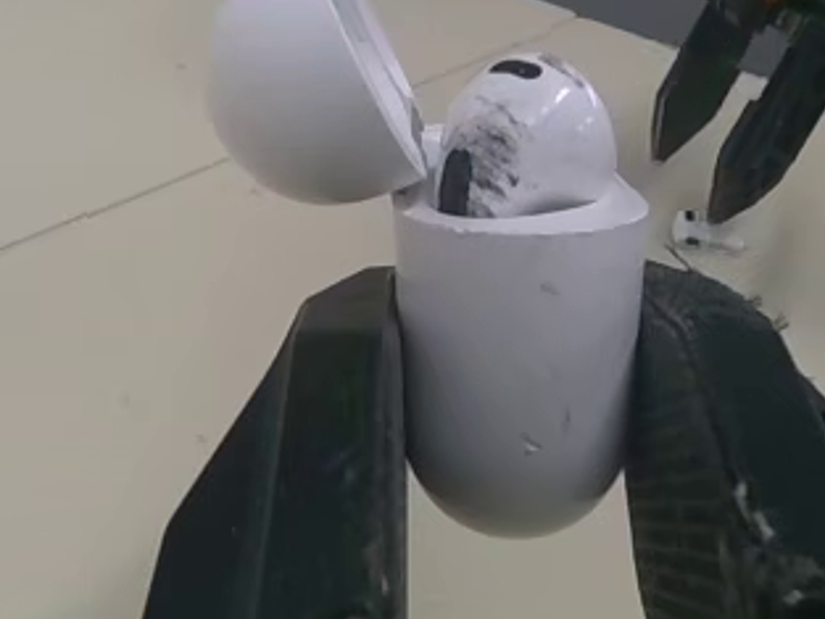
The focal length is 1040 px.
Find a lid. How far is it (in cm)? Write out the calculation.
Pixel: (309, 93)
Edge pixels: (217, 132), (390, 48)
Size in the image = sqrt((390 - 217)**2 + (132 - 48)**2) = 192 px
Real size ~ 1.6 cm
Distance from the camera = focal length * real size / size in the image = 1040 * 1.6 / 192 = 8.7 cm
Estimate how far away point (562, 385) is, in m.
0.08
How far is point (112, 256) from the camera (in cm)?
31.1
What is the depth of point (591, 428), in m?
0.08
